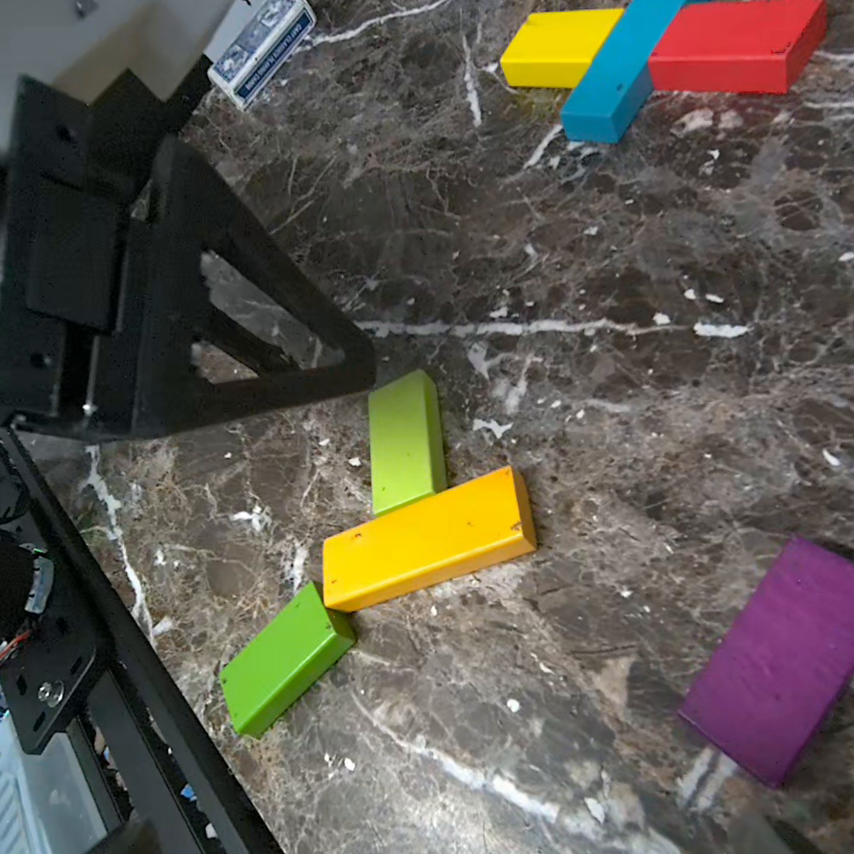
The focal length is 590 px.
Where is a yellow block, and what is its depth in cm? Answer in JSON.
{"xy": [468, 529], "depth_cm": 22.3}
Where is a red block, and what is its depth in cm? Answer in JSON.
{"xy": [738, 48], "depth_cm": 23.8}
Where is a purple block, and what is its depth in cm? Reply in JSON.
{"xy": [813, 616], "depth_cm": 15.9}
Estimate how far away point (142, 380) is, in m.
0.14
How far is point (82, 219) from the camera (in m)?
0.13
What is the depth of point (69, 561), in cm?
38.7
